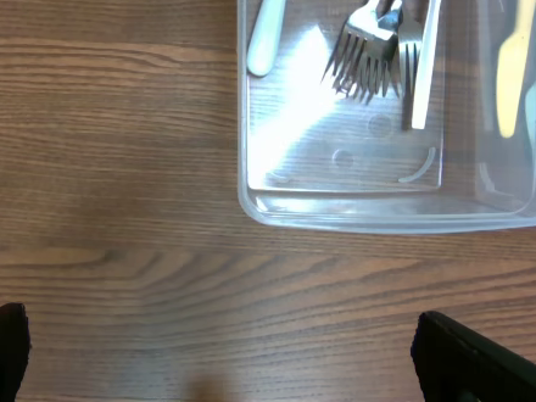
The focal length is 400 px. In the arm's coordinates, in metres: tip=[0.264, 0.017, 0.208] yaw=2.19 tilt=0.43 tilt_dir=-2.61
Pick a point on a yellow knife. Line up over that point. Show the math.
Yellow knife: pixel (512, 56)
Going straight down, the gripper lands at: (210, 220)
Error right in the picture: about 0.236 m
Error up in the picture: about 0.130 m
Picture right, in the arm's axes = (cos(yaw), sin(yaw)) = (cos(2.19), sin(2.19)) = (-0.580, 0.814)
Picture up, in the arm's axes = (-sin(yaw), cos(yaw)) = (-0.814, -0.580)
Move = error right * picture right + error up * picture up = 0.236 * (-0.580, 0.814) + 0.130 * (-0.814, -0.580) = (-0.243, 0.117) m
New position = tip + move = (0.264, 0.017) + (-0.243, 0.117) = (0.021, 0.134) m
Distance to move = sqrt((-0.243)^2 + 0.117^2) = 0.270 m
Lined up before the move (within 0.02 m)? 0.270 >= 0.02, so no
